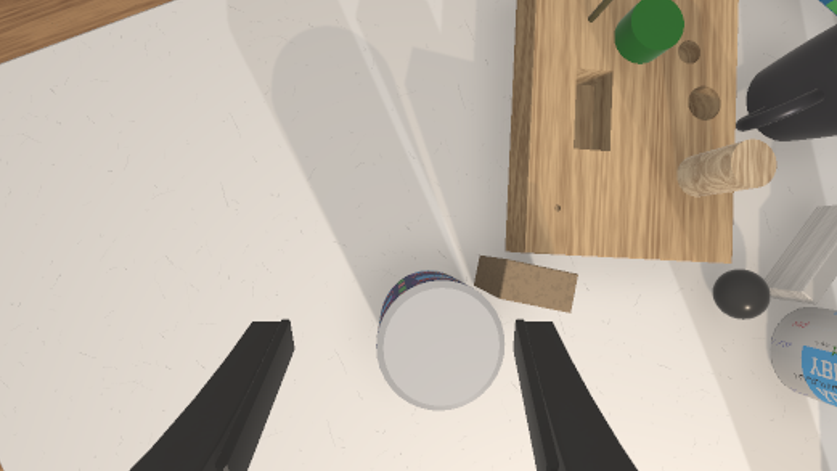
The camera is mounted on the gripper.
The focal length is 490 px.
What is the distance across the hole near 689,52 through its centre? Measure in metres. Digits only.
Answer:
0.017
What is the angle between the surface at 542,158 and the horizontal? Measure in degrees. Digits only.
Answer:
0
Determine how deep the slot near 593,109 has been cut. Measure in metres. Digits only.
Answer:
0.033
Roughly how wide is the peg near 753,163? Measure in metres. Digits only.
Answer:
0.029
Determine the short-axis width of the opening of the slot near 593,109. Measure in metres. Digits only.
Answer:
0.026
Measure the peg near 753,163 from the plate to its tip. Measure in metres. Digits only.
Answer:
0.056
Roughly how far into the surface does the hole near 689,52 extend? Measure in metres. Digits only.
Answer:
0.016
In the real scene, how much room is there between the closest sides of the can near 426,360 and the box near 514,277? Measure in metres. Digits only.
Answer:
0.007
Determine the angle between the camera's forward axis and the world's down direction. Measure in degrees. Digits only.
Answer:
3
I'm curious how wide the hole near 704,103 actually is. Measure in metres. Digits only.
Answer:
0.025
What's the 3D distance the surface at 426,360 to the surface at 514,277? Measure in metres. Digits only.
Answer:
0.072
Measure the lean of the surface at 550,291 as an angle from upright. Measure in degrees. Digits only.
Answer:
90
